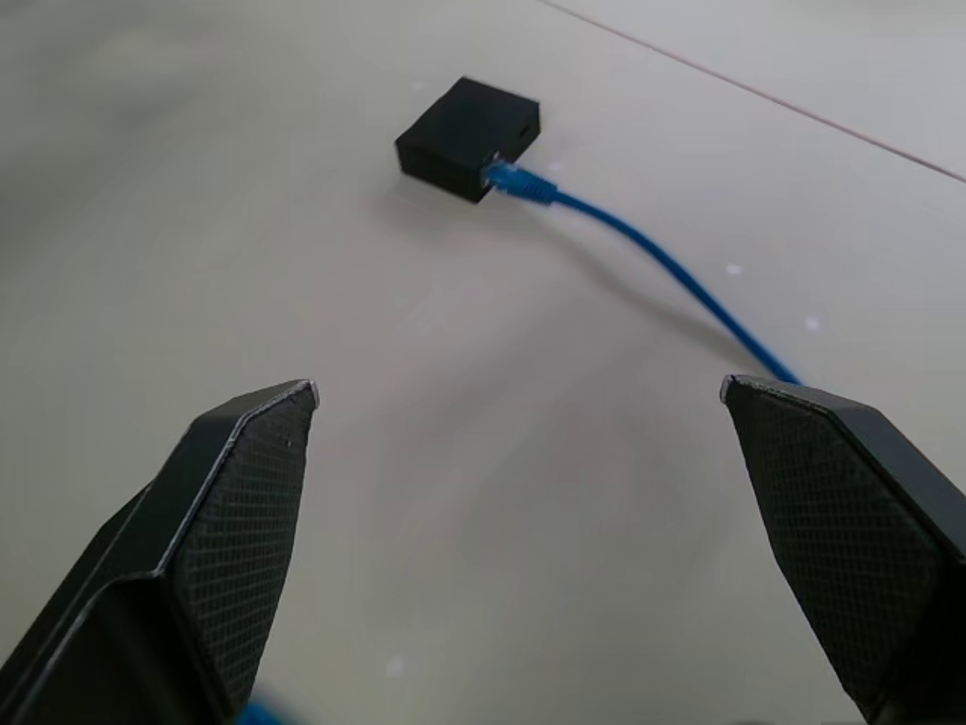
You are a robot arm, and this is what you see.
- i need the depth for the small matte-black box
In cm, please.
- about 26.0 centimetres
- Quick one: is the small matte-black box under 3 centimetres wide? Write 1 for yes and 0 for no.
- 0
